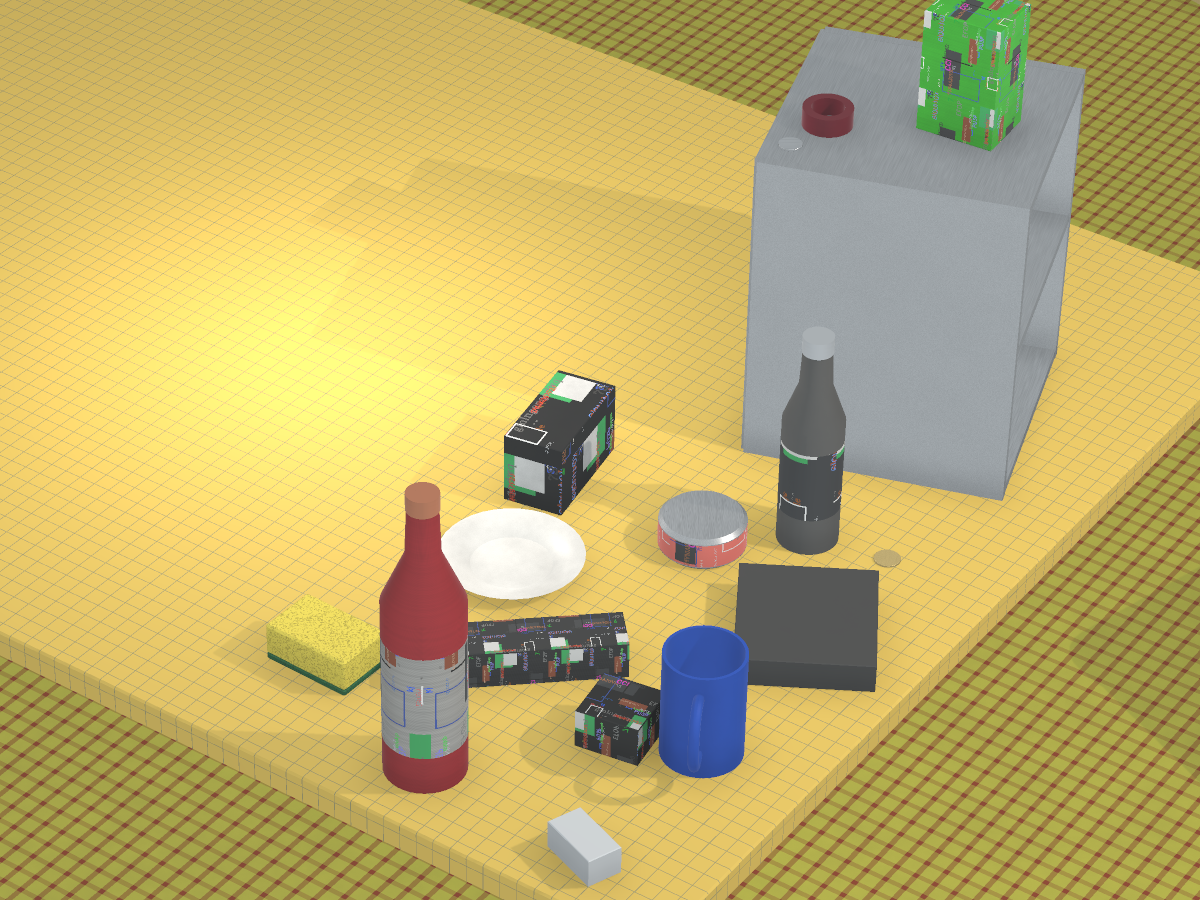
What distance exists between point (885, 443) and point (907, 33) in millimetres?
2466

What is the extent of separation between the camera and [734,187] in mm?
4376

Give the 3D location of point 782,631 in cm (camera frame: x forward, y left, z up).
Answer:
(371.4, -16.6, -16.5)

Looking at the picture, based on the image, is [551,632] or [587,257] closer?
[551,632]

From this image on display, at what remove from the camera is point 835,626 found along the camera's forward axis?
3721 mm

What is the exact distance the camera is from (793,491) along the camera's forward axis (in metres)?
3.82

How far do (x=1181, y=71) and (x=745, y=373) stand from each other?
8.067ft

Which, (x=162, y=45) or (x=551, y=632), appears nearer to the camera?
(x=551, y=632)

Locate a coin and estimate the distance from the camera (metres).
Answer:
(790, 144), 3.814 metres

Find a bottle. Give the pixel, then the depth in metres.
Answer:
(424, 657), 3.479 metres

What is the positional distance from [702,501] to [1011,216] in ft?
1.32

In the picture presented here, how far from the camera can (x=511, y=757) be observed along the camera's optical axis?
3.61 metres

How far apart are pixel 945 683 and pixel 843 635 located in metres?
1.34

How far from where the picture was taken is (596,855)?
11.367 ft

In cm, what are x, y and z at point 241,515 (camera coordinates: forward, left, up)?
(389.1, 34.2, -6.3)

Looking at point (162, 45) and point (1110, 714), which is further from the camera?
point (1110, 714)

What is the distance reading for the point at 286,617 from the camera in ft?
12.15

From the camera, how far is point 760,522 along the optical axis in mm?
3896

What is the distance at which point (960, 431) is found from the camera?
3898mm
